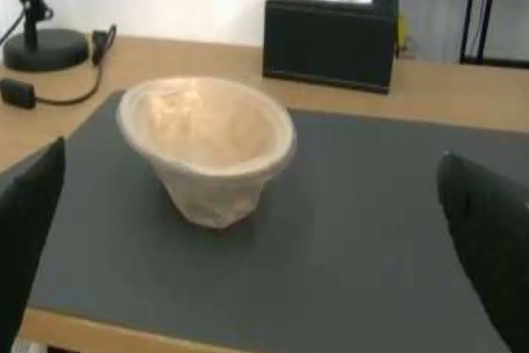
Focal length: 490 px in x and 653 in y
Between the bowl at pixel (x=214, y=137) and the tissue box at pixel (x=318, y=42), the object deeper in the scene is the tissue box.
The span of the tissue box at pixel (x=318, y=42) along its longest direction is 193 mm.
